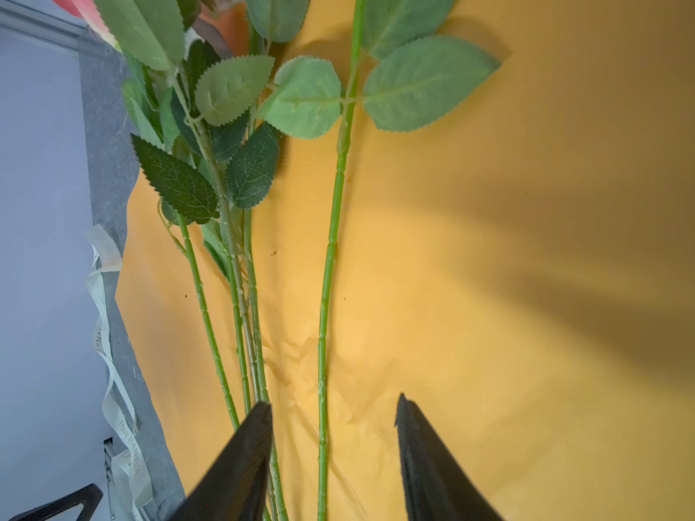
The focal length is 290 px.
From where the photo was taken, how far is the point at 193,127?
157 millimetres

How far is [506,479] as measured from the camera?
13.1 centimetres

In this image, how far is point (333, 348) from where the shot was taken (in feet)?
0.602

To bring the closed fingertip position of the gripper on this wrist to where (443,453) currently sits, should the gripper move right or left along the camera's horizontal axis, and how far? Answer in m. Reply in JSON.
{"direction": "right", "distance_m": 0.029}

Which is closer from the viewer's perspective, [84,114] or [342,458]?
[342,458]

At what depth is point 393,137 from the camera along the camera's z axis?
0.473ft

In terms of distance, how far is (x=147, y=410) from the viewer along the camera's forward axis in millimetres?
421

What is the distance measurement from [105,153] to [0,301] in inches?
11.77

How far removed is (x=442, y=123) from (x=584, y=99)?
4.8cm

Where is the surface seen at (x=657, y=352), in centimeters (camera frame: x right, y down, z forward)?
(9.9, 2.8, 10.0)

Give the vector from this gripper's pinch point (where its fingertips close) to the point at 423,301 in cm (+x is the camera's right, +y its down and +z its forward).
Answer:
(4.2, -2.9, 4.9)

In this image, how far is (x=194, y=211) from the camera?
0.170 metres

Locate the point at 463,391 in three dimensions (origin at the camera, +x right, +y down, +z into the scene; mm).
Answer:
(52, 55, 137)

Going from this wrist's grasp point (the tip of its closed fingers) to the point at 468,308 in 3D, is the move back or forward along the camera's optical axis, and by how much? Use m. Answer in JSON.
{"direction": "forward", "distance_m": 0.036}

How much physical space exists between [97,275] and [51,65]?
33.6 cm

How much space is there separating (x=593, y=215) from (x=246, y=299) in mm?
212

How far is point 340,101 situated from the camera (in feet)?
0.459

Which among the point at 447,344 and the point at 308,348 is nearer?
the point at 447,344

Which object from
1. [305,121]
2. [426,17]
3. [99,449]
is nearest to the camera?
[426,17]

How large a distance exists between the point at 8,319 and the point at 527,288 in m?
0.730

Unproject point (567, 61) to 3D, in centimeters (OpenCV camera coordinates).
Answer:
(7.6, -6.5, 10.3)

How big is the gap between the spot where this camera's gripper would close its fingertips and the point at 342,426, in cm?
10.3

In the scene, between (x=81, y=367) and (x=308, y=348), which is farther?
(x=81, y=367)

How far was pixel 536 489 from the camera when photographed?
125 mm

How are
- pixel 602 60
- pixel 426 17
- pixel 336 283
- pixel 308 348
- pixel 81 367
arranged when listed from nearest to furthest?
pixel 602 60 < pixel 426 17 < pixel 336 283 < pixel 308 348 < pixel 81 367

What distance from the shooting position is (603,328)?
0.350ft

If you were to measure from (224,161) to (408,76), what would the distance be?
118 mm
